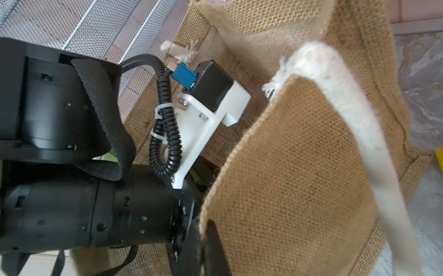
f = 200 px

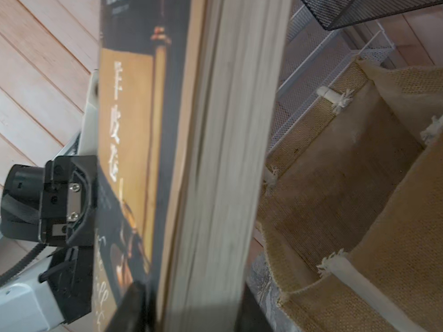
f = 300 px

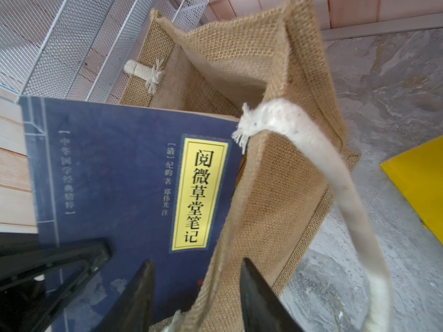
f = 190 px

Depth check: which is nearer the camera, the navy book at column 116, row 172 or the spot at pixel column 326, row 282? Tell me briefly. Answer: Should be the navy book at column 116, row 172.
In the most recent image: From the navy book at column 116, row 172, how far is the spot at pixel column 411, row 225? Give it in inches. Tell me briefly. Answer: Somewhere around 11.7 inches.
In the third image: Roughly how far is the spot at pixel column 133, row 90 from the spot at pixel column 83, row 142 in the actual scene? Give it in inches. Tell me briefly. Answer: roughly 4.6 inches
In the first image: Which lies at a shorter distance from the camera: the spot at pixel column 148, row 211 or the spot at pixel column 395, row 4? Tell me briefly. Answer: The spot at pixel column 148, row 211 is closest.
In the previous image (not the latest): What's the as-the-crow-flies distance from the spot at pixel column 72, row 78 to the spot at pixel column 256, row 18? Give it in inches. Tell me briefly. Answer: That's roughly 22.5 inches.
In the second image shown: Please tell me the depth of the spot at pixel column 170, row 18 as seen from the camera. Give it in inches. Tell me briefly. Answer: I'd say 2.8 inches.
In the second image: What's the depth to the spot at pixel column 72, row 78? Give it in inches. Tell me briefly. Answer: It's roughly 21.0 inches from the lens.
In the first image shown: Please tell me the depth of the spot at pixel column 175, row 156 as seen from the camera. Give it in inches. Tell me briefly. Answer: Around 5.2 inches.
